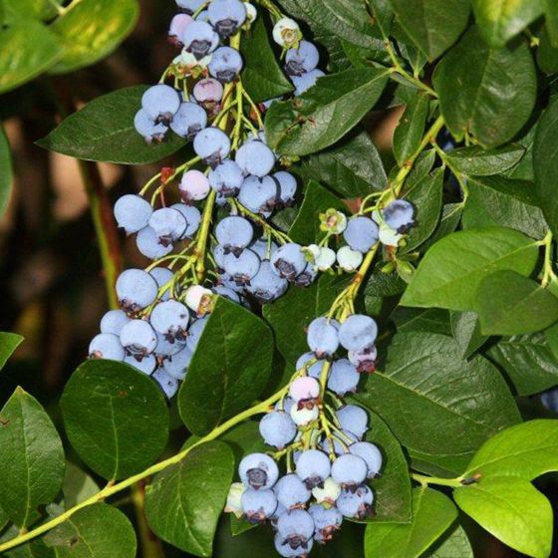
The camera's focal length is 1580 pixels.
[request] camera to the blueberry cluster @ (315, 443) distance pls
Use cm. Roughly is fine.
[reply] 51 cm
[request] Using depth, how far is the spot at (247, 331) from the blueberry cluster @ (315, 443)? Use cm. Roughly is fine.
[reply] 4 cm
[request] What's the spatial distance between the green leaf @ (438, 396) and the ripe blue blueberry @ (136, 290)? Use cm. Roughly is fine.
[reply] 11 cm
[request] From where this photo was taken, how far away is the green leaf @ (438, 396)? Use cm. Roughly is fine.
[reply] 55 cm
